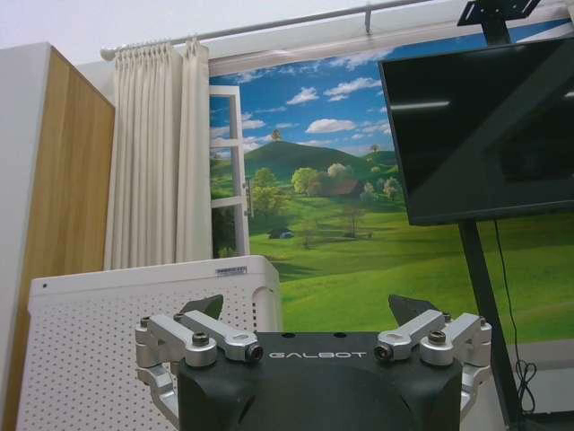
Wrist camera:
- the surface at <350, 137> z distance from camera: 1.39 m
- straight-line distance the surface at <369, 310> to the surface at <472, 300>: 0.34 m
- viewer distance to the surface at <240, 168>: 1.41 m
- camera depth of the surface at <421, 269>: 1.22 m
